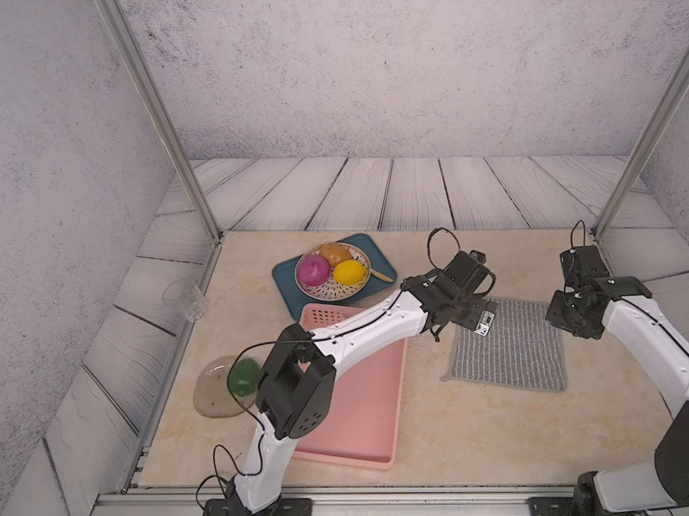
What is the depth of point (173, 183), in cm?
105.6
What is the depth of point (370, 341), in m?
0.555
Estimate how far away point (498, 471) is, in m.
0.809
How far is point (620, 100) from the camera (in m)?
0.965
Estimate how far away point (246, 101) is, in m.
0.963
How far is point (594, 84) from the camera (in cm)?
93.4
